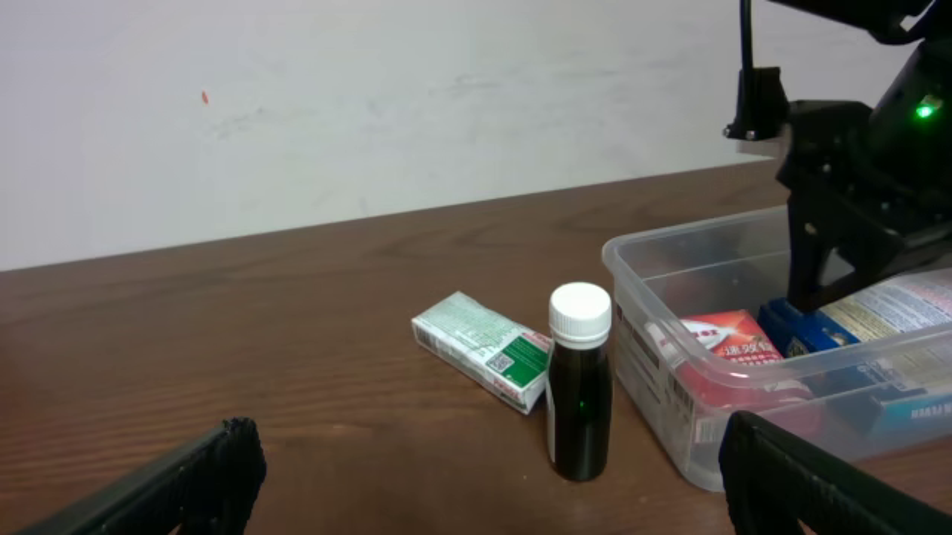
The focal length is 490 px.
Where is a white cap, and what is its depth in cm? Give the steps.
Pixel: (580, 303)
Endpoints: (580, 283), (580, 348)
Apparent span = 348 - 283 = 65 px
Real span ≈ 3.2 cm
Depth = focal length · real span / apparent span = 490 · 3.2 / 65 = 24.1 cm
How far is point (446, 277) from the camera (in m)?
0.47
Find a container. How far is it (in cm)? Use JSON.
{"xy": [699, 268], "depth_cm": 33.1}
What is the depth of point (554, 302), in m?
0.23
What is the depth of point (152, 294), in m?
0.50
